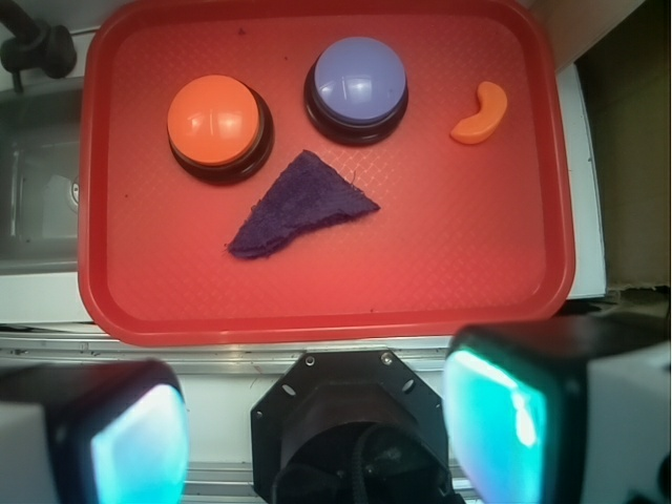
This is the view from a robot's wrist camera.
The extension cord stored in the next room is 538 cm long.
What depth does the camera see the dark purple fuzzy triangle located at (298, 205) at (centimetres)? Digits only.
26.7
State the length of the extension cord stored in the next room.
The extension cord is 538 cm long.
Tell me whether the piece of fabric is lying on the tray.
Yes, the piece of fabric is lying on the tray.
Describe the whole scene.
A red tray holds two domed buttons on dark bases, a dark purple piece of fabric and a small curved orange object. Part of a grey sink is visible on the left, and the gripper's two fingers, glowing blue-green, reach in from the bottom of the view.
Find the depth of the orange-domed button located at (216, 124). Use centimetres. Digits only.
25.2
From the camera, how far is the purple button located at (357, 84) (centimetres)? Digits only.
26.0
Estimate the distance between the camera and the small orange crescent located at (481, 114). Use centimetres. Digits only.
28.5
